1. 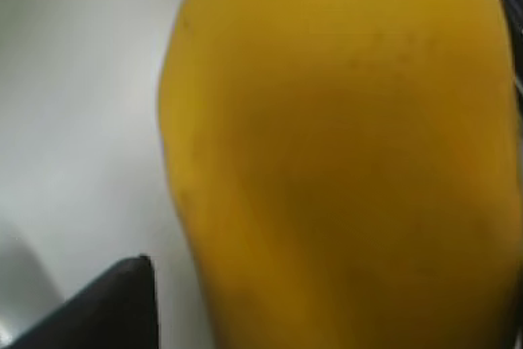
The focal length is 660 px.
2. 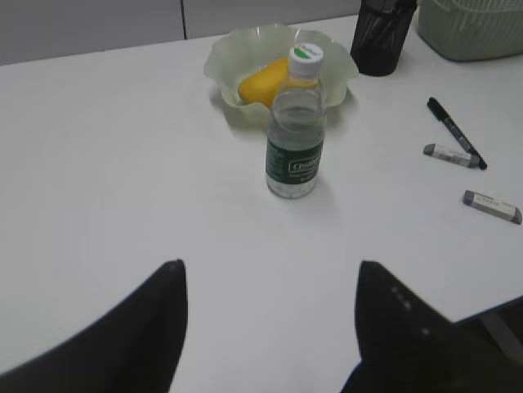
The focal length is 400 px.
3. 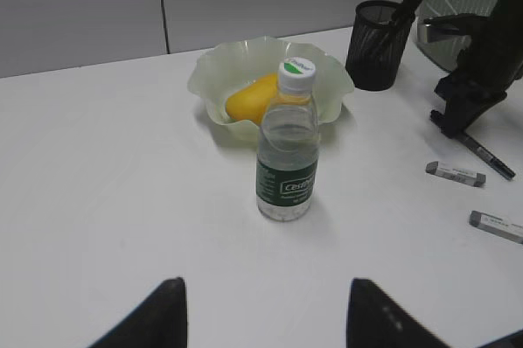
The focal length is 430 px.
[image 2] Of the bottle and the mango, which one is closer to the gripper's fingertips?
bottle
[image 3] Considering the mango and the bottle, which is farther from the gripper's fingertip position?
mango
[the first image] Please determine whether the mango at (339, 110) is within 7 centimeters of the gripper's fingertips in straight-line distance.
Yes.
